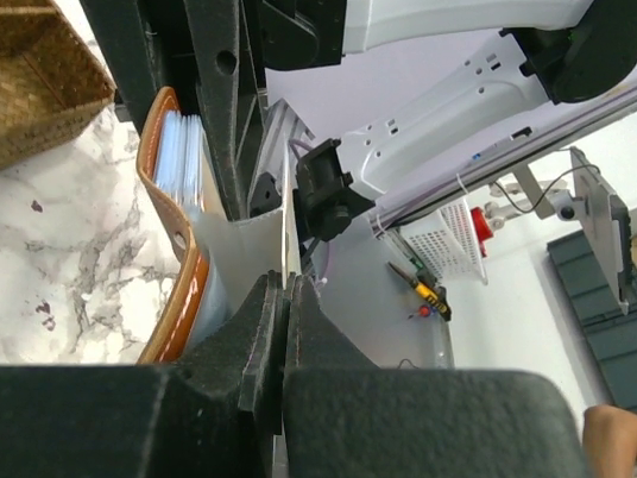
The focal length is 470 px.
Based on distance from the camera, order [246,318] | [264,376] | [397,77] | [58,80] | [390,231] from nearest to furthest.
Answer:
[264,376] < [246,318] < [58,80] < [397,77] < [390,231]

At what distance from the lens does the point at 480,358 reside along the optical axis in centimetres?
264.1

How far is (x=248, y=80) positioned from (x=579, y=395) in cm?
253.6

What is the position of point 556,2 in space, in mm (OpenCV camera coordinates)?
(163, -162, 315)

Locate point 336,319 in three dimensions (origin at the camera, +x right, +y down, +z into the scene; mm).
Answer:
(25, 108, 636)

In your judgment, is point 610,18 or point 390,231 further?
point 390,231

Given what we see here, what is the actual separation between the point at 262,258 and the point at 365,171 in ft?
1.090

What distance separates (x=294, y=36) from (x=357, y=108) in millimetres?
515

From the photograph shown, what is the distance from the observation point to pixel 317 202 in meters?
0.484

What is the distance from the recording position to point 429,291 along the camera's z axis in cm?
93.5

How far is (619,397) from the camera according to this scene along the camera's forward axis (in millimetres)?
2090

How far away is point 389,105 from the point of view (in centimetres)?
77.0

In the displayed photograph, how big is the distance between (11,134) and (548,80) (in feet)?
1.295

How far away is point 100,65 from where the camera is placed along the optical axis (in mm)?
365

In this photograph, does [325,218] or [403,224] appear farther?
[403,224]

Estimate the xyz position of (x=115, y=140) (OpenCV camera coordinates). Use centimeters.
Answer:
(-19.3, -9.4, 43.6)

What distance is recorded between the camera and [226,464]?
5.7 cm

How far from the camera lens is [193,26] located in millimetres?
170

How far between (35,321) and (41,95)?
0.196 m

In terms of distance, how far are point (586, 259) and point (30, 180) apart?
2.810 meters

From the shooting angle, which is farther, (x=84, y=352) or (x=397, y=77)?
(x=397, y=77)

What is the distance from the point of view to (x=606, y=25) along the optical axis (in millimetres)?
324

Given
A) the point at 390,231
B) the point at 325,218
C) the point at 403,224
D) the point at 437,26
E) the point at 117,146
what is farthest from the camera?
the point at 390,231
